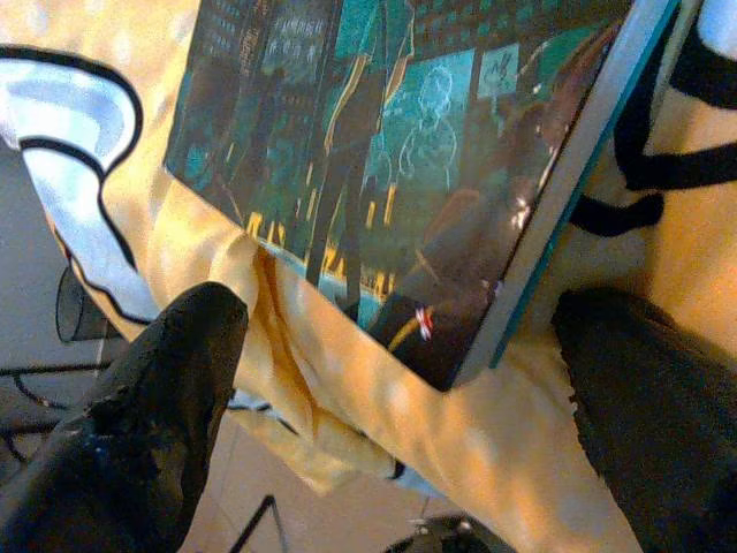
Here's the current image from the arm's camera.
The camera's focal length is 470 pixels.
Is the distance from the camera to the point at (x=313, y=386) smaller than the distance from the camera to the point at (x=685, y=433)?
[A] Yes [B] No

[B] No

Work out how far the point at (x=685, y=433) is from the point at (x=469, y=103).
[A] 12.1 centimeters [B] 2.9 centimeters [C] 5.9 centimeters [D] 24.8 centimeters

[C] 5.9 centimeters

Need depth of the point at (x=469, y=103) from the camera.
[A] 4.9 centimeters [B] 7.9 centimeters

[B] 7.9 centimeters

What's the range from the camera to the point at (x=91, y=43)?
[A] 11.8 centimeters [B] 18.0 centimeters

[B] 18.0 centimeters

